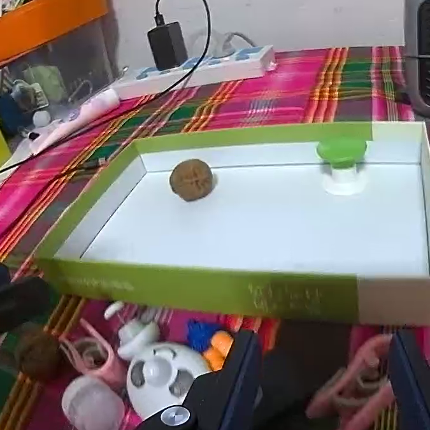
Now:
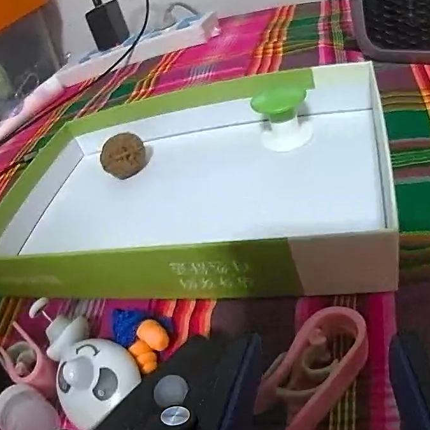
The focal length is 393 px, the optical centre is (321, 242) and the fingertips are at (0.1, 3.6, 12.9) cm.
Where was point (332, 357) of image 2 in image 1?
[381, 375]
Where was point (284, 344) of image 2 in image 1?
[342, 361]
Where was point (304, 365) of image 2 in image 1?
[358, 380]
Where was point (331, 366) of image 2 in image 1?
[380, 382]
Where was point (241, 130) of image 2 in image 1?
[301, 170]
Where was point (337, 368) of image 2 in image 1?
[388, 384]
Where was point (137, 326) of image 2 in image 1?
[211, 336]
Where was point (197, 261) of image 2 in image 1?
[272, 287]
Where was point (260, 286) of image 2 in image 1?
[322, 313]
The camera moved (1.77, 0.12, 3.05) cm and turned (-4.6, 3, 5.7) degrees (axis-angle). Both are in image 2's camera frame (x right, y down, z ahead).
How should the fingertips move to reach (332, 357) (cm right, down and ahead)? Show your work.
In image 1: (381, 375)
Lens distortion: too large to triangulate
Depth ≈ 13.2 cm
Right of the camera = (x − centre x) × depth ÷ focal length = (332 − 321) × 13.2 ÷ 393 = 0.4 cm
Down from the camera = (y − centre y) × depth ÷ focal length = (357 − 242) × 13.2 ÷ 393 = 3.9 cm
Offset = (right, down, depth) − fingertips = (0.4, 3.9, 13.2) − (0.1, 3.6, 12.9) = (0.3, 0.3, 0.3) cm
Between the fingers? yes
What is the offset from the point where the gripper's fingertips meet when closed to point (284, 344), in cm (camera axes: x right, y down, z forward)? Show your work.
In image 1: (342, 361)
Lens distortion: small
Without the rotation = (342, 361) rotated by (4.6, -3, -5.7) degrees = (331, 326)
Shift in x = 331 − 284 = 47 px
Pixels from centre = 331 − 321 = 10 px
Depth = (focal length × move right − pixels from centre × move ahead) ÷ shift = (393 × 1.77 − 10 × 3.05) ÷ 47 = (695.61 − 30.5) ÷ 47 = 665.11 ÷ 47 = 14.2 cm
Right of the camera = (x − centre x) × depth ÷ focal length = (284 − 321) × 14.2 ÷ 393 = -1.3 cm
Down from the camera = (y − centre y) × depth ÷ focal length = (344 − 242) × 14.2 ÷ 393 = 3.7 cm
Offset = (right, down, depth) − fingertips = (-1.3, 3.7, 14.2) − (0.1, 3.6, 12.9) = (-1.4, 0.1, 1.3) cm
Between the fingers? maybe
